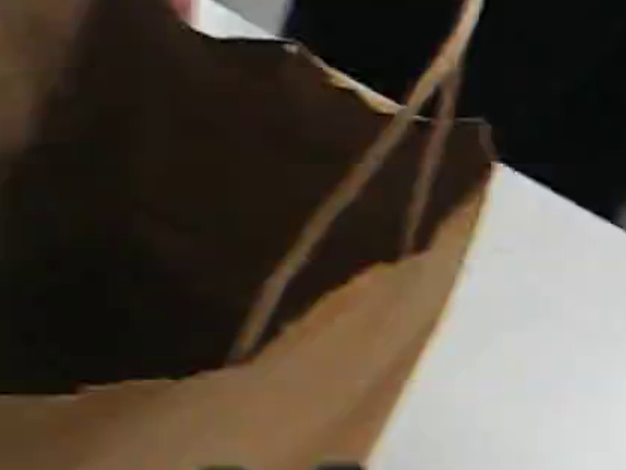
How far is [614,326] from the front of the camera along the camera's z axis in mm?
786

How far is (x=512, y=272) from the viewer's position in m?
0.81

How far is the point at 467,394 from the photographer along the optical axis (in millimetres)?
717

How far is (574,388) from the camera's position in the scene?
2.417 ft

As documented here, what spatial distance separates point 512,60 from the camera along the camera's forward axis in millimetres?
914

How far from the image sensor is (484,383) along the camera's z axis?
28.58 inches

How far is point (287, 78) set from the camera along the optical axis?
47.8 cm

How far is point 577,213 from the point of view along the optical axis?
0.87 metres
